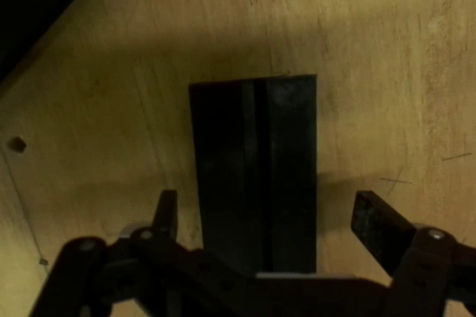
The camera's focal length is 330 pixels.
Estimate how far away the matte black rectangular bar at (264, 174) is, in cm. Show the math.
Physical size ≈ 6.3 cm
Opposite edges: (197, 177), (316, 173)
Apparent size = √((316 - 197)² + (177 - 173)²) = 119 px
Depth = focal length × physical size / apparent size = 330 × 6.3 / 119 = 17.5 cm
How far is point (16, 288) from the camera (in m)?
0.195
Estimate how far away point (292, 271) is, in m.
0.188
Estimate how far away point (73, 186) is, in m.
0.183
